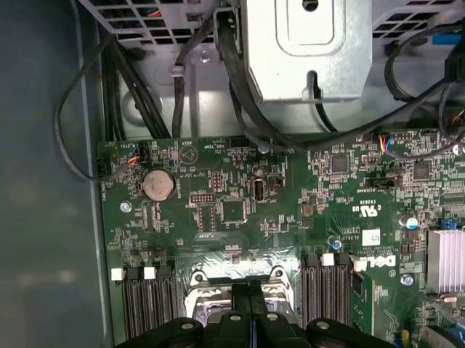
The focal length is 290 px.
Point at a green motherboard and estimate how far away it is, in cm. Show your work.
Position in the image: (220, 208)
Edges: (105, 240), (427, 240)
Size in the image = 427 − 105 = 322 px
Physical size ≈ 22.6 cm
Distance from the camera = focal length × physical size ÷ size in the image = 290 × 22.6 ÷ 322 = 20.4 cm
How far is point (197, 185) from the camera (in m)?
0.195
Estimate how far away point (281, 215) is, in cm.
19.8
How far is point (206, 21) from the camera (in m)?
0.155
